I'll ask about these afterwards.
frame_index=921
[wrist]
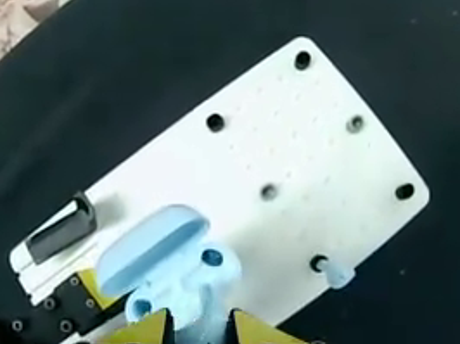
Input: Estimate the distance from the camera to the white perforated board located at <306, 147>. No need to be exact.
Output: approximately 10 inches
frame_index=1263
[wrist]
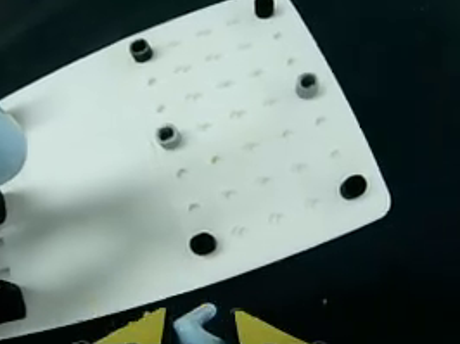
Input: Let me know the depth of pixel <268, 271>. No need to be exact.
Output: approximately 7 inches
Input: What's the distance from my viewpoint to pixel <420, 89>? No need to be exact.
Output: approximately 8 inches
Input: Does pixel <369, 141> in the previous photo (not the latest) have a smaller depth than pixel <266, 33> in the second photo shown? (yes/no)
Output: no
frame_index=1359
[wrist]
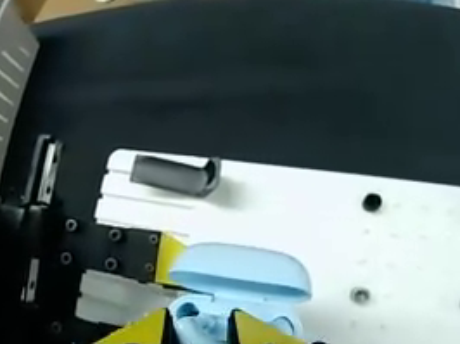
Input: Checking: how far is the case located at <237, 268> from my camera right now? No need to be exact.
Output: approximately 4 inches
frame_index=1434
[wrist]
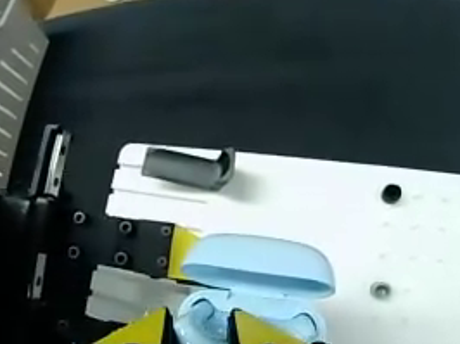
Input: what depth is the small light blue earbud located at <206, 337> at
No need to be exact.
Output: approximately 4 inches
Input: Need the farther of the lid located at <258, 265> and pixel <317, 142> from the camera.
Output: pixel <317, 142>
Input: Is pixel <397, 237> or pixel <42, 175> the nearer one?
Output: pixel <42, 175>
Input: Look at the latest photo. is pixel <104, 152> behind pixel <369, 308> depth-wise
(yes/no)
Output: yes
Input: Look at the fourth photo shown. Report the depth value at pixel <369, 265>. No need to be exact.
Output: approximately 8 inches
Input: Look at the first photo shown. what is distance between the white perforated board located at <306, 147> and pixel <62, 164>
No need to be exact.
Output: approximately 7 inches
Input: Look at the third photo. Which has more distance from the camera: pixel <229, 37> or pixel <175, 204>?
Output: pixel <229, 37>
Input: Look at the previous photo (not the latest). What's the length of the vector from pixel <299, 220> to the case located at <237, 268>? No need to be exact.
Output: approximately 5 inches
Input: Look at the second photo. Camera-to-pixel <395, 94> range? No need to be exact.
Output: approximately 8 inches
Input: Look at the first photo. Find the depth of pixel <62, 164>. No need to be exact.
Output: approximately 11 inches
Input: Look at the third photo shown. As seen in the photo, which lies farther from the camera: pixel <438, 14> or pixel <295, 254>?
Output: pixel <438, 14>
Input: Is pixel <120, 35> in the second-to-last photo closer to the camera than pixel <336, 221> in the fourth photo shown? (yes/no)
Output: no
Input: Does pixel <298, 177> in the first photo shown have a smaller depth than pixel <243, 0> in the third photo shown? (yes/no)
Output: yes
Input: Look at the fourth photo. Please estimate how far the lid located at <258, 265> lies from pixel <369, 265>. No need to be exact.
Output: approximately 5 inches
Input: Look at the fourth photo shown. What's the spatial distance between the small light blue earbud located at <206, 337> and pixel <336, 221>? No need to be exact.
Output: approximately 6 inches
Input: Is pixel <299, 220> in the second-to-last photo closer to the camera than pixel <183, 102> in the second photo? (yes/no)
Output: no
